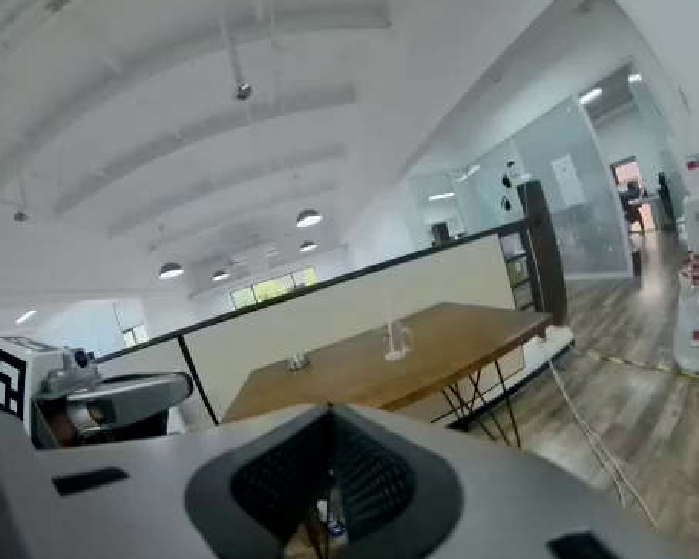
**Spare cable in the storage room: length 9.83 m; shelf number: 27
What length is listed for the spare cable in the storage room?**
9.83 m

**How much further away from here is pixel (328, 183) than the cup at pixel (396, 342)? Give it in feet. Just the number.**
14.7

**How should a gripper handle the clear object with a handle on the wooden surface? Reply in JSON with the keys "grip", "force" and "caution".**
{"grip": "hold it by the handle or around the body", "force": "gentle", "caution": "it may be breakable, so keep it upright and set it down slowly"}

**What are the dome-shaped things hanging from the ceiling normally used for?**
They are lamps used to light the room.

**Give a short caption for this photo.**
Gripper view of a bright office

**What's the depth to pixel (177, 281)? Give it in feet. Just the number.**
19.3

